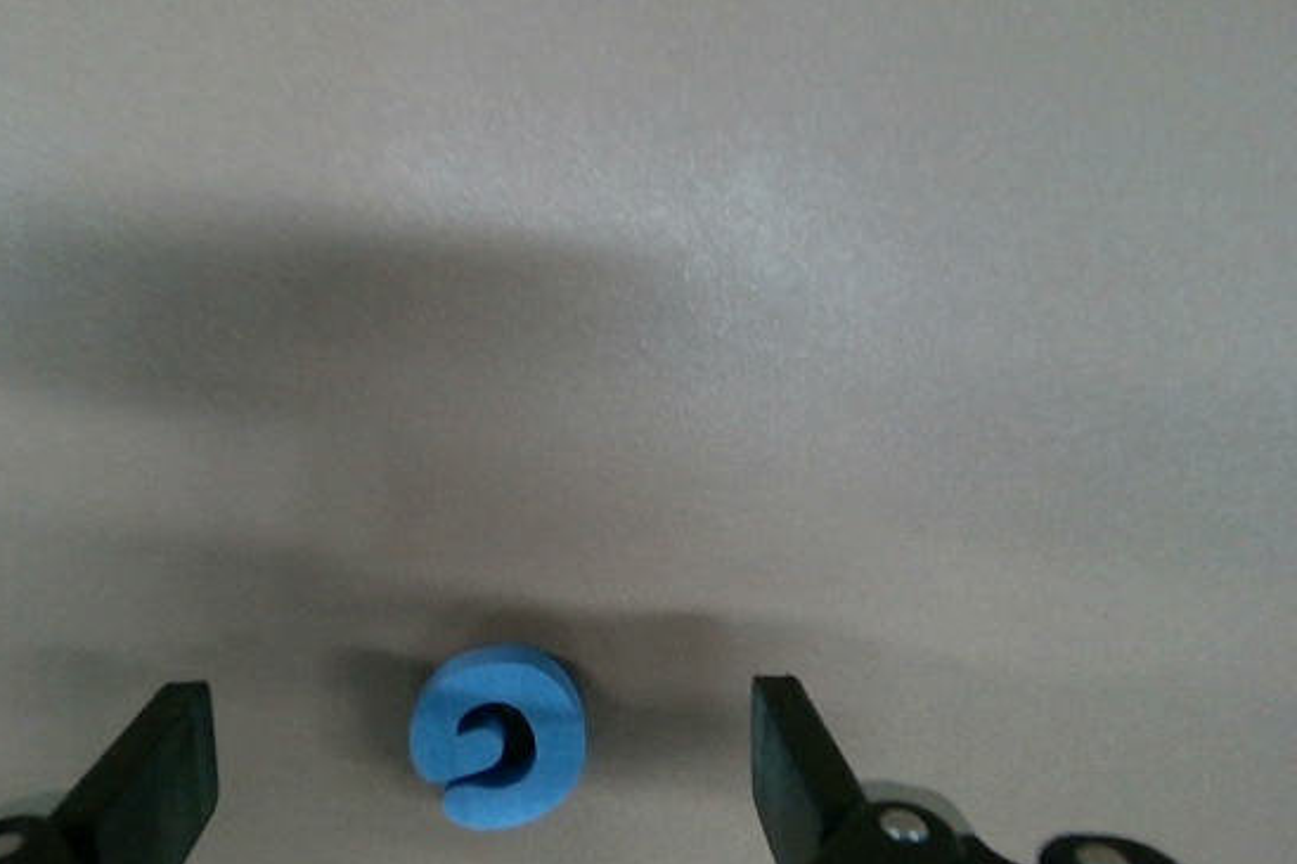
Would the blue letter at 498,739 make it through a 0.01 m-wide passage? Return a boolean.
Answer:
False
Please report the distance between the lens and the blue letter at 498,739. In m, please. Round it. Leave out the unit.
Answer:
0.17
